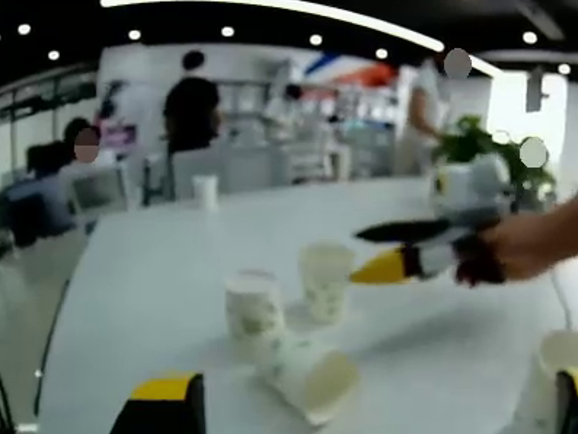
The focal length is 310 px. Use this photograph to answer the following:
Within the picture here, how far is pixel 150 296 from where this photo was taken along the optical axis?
441 mm

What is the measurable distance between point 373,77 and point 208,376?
6.118 metres

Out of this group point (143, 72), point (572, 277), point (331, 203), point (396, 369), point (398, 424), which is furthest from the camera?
point (143, 72)

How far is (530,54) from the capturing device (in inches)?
123.45

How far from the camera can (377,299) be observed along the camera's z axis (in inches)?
16.13

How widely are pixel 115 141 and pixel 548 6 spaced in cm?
470.7

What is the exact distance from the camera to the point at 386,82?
5537 mm

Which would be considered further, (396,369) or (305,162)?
(305,162)

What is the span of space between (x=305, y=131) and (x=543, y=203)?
108.44 inches

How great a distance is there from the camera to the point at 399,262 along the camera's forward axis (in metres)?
0.256

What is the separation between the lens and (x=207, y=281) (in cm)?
48.5

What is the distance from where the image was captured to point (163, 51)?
13.426ft

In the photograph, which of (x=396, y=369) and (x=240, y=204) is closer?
(x=396, y=369)

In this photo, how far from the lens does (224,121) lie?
4837 millimetres

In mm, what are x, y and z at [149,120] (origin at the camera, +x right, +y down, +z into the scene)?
(-1439, -954, 2766)

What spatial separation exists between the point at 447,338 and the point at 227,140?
4978 millimetres

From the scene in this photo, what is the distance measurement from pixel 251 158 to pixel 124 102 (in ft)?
7.230

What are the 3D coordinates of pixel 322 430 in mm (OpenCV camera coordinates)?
(17, 177, 215)

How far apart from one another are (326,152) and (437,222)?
111.66 inches

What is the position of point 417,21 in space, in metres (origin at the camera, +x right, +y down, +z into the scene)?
(1.671, -3.004, 3.690)

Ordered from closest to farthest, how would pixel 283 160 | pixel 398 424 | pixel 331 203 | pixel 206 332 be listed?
pixel 398 424 < pixel 206 332 < pixel 331 203 < pixel 283 160

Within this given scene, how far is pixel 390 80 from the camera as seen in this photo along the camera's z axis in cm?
555.0

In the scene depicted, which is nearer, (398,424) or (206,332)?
(398,424)
